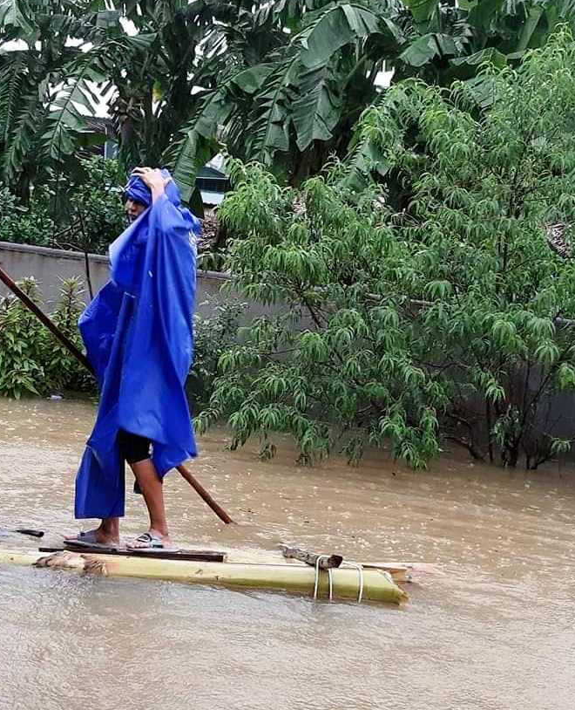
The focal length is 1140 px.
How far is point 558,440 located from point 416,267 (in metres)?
2.05

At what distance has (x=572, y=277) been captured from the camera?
27.5ft

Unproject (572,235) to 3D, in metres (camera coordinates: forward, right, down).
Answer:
(8.75, 2.19, -0.91)

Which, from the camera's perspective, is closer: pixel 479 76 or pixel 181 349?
pixel 181 349

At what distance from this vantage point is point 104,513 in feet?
16.8

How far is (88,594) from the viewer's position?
4.67m

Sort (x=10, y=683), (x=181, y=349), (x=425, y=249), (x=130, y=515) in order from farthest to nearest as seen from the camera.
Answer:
(x=425, y=249) > (x=130, y=515) > (x=181, y=349) > (x=10, y=683)

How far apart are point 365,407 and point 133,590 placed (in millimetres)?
4641

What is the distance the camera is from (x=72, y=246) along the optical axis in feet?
46.0

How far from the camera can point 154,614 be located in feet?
14.9

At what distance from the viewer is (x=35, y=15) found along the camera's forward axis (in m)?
14.9

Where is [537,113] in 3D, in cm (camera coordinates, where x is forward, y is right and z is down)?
(854, 187, -181)

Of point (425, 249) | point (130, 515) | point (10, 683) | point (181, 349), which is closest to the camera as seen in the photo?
point (10, 683)

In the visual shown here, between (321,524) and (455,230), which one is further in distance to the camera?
(455,230)

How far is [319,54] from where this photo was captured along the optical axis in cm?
1185

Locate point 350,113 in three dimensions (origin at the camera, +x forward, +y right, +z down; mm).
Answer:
(13616, 756, -2883)

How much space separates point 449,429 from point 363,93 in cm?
571

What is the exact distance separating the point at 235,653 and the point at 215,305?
22.4ft

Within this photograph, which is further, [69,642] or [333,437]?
[333,437]

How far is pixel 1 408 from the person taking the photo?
10049mm

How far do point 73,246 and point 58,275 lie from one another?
6.50ft

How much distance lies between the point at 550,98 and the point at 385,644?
5256 mm

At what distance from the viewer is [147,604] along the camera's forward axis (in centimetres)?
464
